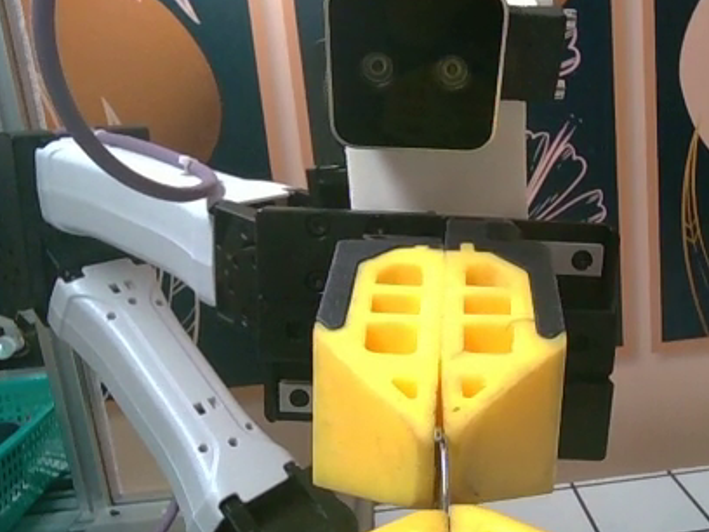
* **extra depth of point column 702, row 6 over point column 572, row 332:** 0.464m.
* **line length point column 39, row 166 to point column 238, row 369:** 0.332m.
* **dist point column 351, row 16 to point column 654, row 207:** 0.608m.
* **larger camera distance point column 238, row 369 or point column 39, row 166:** Point column 238, row 369.
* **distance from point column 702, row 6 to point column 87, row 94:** 0.608m.
